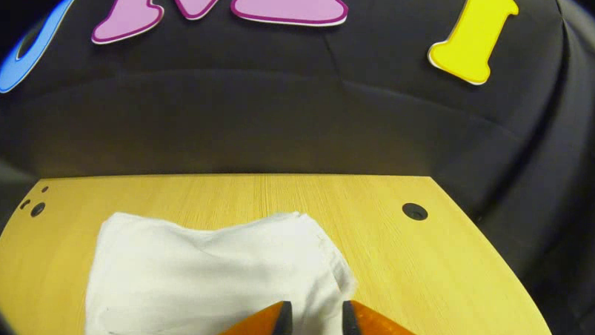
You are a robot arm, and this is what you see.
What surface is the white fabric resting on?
It is resting on a light wooden table.
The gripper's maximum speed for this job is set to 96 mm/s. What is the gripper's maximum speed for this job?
The maximum speed is 96 mm/s.
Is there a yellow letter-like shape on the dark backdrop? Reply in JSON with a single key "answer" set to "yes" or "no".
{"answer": "yes"}
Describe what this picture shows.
A white cloth lies on a light wooden table in front of orange gripper fingers, with a black backdrop behind it carrying colourful letter-like shapes.
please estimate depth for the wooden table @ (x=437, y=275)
The wooden table @ (x=437, y=275) sits about 11.8in away.
